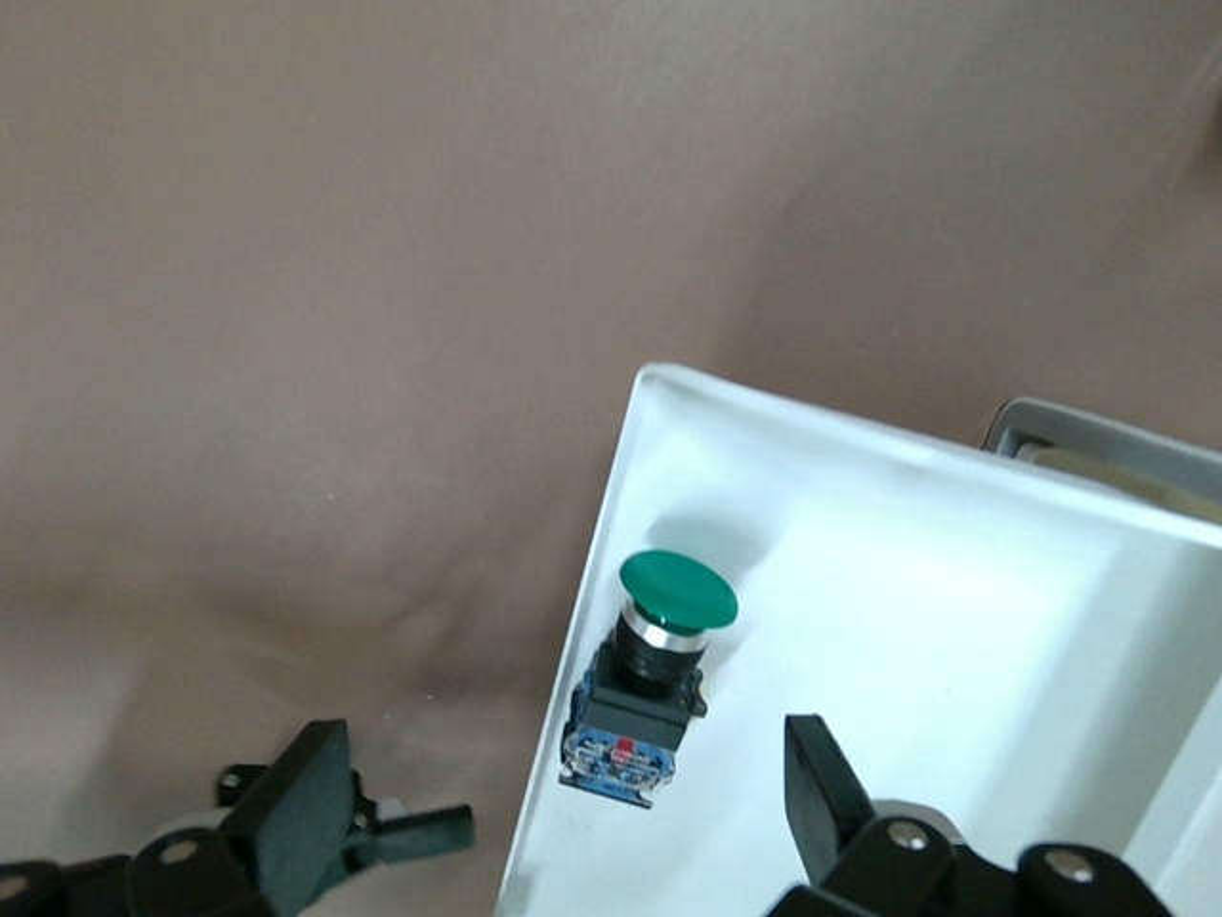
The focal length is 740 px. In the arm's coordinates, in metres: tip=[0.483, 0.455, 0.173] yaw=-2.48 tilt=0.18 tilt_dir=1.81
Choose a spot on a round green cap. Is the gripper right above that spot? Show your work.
Round green cap: at (673, 587)
Going straight down, the gripper lands at: (615, 490)
Gap right in the image ≈ 0.024 m
Gap up in the image ≈ -0.001 m
Image right, in the arm's axes = (cos(yaw), sin(yaw)) = (cos(-2.48), sin(-2.48)) = (-0.789, -0.614)
Image up, in the arm's axes = (-sin(yaw), cos(yaw)) = (0.614, -0.789)
Move = gap right * image right + gap up * image up = 0.024 * (-0.789, -0.614) + (-0.001) * (0.614, -0.789) = (-0.020, -0.014) m
Goal = tip + move = (0.483, 0.455) + (-0.020, -0.014) = (0.463, 0.441) m
Distance to move = sqrt((-0.020)^2 + (-0.014)^2) = 0.024 m
Lined up (within 0.02 m)? 0.024 >= 0.02, so no
